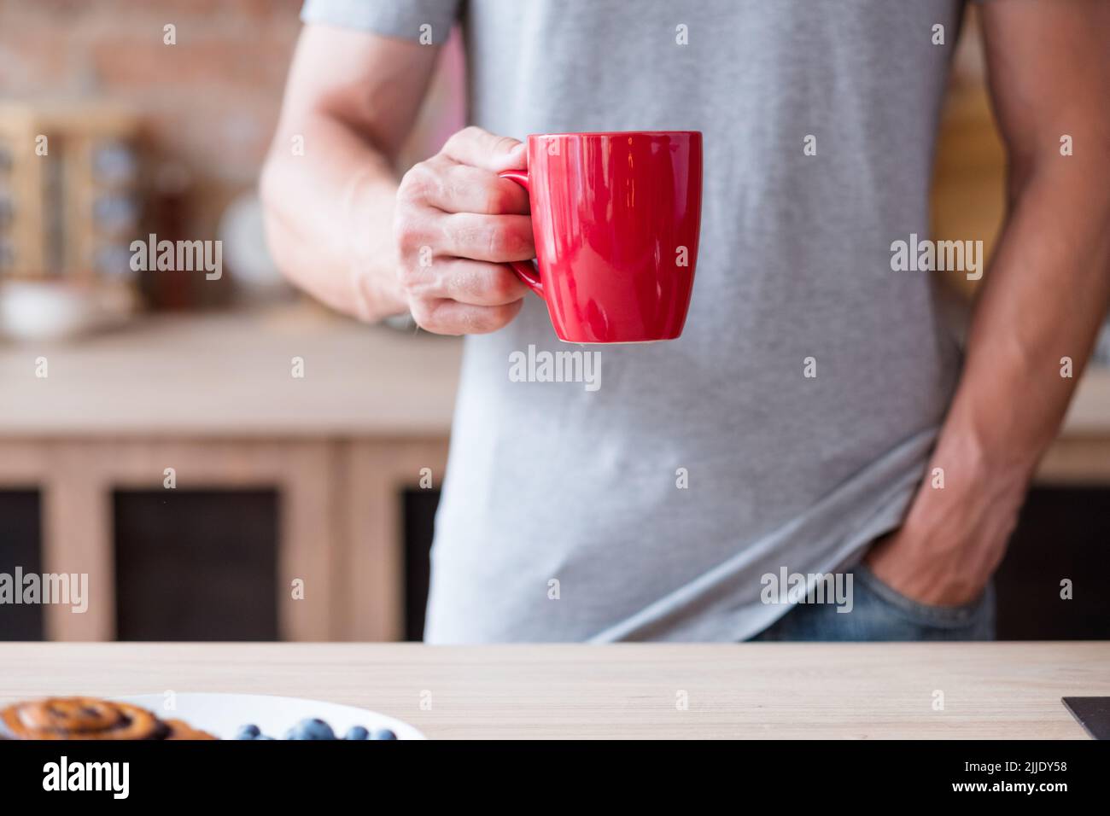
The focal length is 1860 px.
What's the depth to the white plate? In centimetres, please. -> ~88.1cm
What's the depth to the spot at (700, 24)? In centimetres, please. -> ~112.8cm
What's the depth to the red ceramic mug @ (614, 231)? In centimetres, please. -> ~88.2cm
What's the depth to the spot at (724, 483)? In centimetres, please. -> ~116.2cm
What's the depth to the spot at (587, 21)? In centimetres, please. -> ~112.0cm
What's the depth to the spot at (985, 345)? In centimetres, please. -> ~120.6cm
